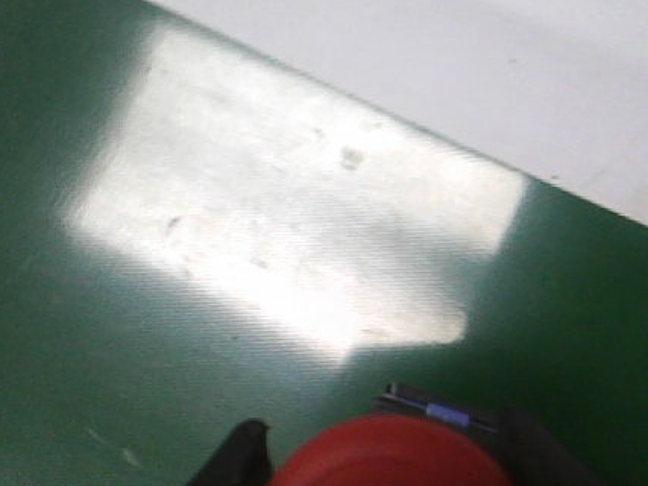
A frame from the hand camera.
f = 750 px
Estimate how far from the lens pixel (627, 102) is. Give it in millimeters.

About 264 millimeters.

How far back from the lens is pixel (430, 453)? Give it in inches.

Depth: 3.6 inches.

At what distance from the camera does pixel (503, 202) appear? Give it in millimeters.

Pixel (503, 202) sits about 190 millimeters away.

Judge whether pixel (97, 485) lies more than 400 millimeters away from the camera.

No.

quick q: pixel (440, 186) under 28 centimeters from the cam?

Yes.

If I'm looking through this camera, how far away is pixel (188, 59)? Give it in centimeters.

Roughly 20.9 centimeters from the viewpoint.

